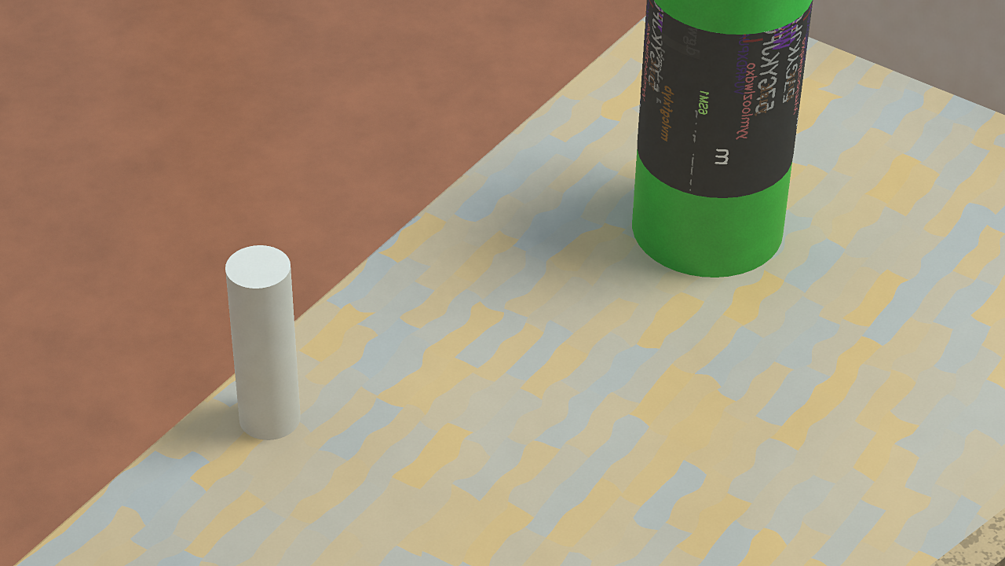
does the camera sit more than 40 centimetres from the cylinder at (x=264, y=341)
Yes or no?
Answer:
Yes
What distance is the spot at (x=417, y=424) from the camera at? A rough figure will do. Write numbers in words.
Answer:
Eighty-two centimetres
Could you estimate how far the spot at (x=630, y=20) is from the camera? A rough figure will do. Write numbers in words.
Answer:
Two hundred fifty-one centimetres
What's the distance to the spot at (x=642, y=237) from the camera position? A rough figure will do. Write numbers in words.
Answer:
Eighty-nine centimetres
